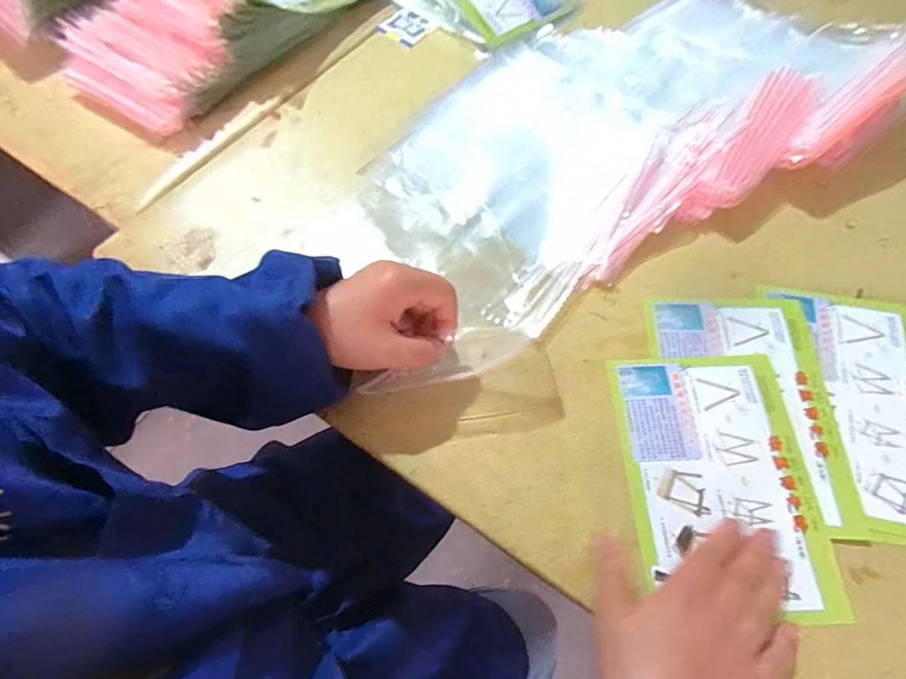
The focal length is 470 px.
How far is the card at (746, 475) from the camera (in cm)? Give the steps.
Endpoints: (717, 357), (797, 624)
True size ≈ 21.7 cm
Apparent size = √((797 - 717)² + (624 - 357)²) = 279 px
Depth = focal length × true size / apparent size = 470 × 21.7 / 279 = 36.6 cm
